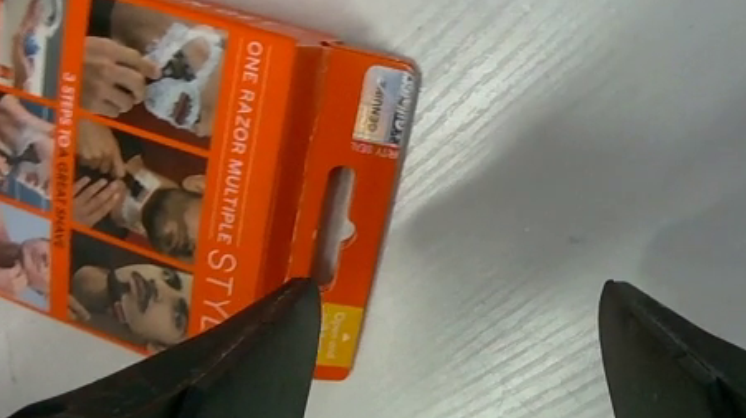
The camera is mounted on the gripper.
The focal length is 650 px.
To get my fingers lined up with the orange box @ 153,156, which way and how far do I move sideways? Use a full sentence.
The left-right offset of the orange box @ 153,156 with respect to the end effector is 0.075 m to the left.
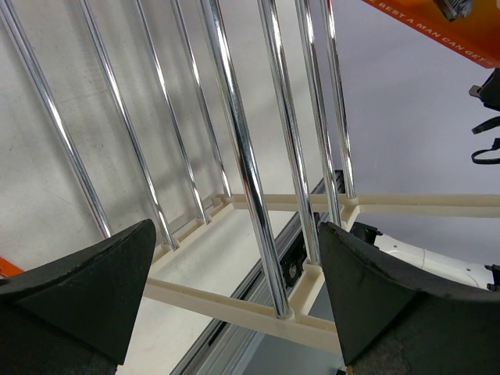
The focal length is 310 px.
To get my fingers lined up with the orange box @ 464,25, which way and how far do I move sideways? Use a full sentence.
The left-right offset of the orange box @ 464,25 with respect to the end effector is 0.171 m to the right.
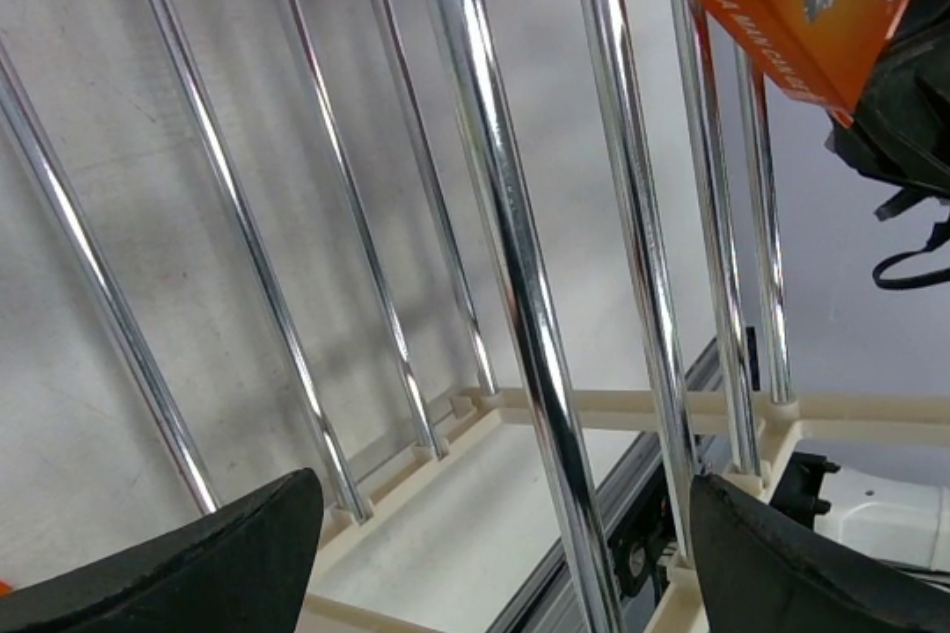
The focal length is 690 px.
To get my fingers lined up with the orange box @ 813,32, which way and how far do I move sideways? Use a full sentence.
The left-right offset of the orange box @ 813,32 with respect to the end effector is 0.093 m to the right.
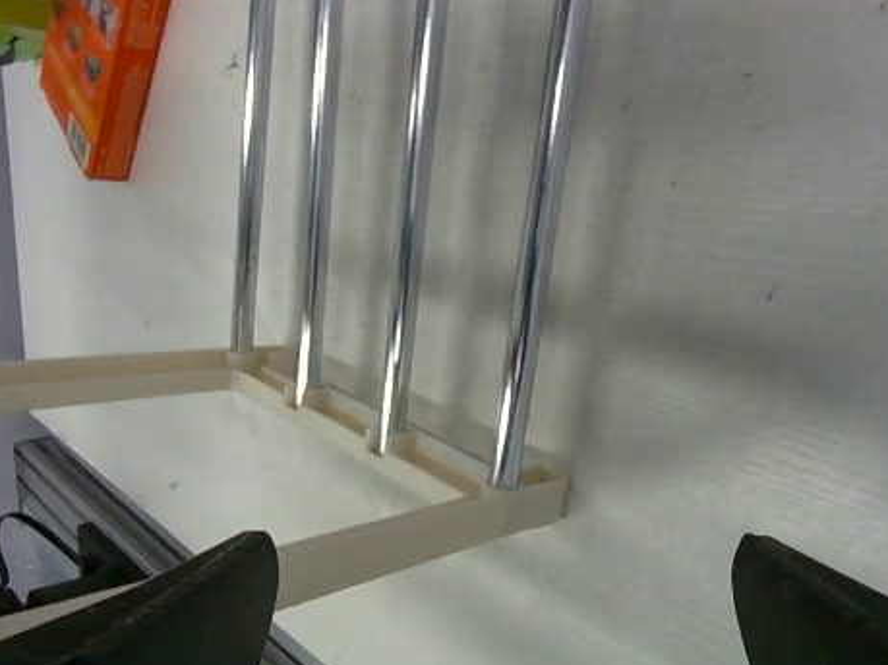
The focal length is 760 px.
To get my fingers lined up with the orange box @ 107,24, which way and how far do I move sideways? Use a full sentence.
The left-right offset of the orange box @ 107,24 with respect to the end effector is 0.210 m to the left.
